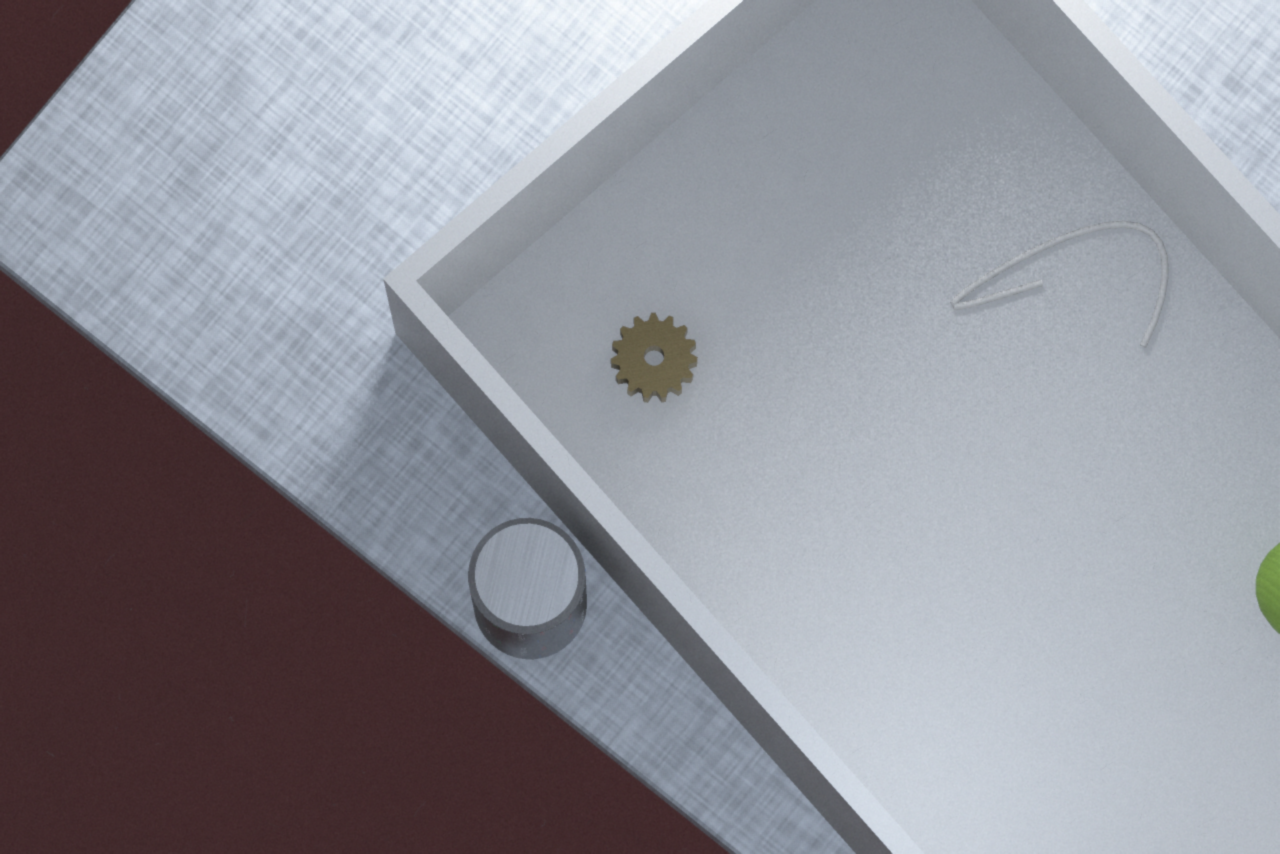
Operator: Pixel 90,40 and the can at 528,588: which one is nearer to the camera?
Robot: The can at 528,588
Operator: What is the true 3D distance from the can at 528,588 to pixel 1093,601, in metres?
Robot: Around 0.35 m
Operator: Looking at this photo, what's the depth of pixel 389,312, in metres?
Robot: Around 3.38 m
